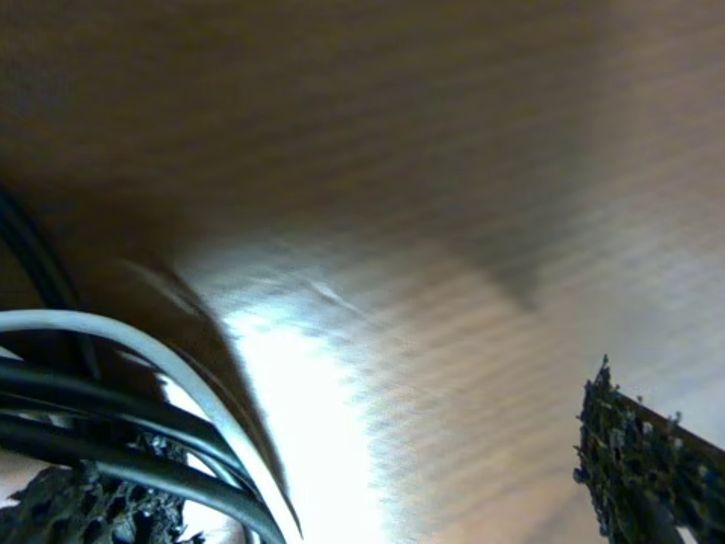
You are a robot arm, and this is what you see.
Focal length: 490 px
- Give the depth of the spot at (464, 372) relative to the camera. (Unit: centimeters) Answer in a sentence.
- The depth of the spot at (464, 372) is 12.1 cm.
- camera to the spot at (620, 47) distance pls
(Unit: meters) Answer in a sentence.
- Along the camera's viewing axis, the spot at (620, 47) is 0.100 m out.
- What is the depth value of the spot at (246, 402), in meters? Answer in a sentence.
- Along the camera's viewing axis, the spot at (246, 402) is 0.101 m out.
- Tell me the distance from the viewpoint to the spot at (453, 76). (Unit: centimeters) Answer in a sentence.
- Along the camera's viewing axis, the spot at (453, 76) is 9.0 cm out.
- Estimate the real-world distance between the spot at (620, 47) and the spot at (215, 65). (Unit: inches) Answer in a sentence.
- The spot at (215, 65) lies at a distance from the spot at (620, 47) of about 3.2 in.
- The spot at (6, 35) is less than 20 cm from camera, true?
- Yes
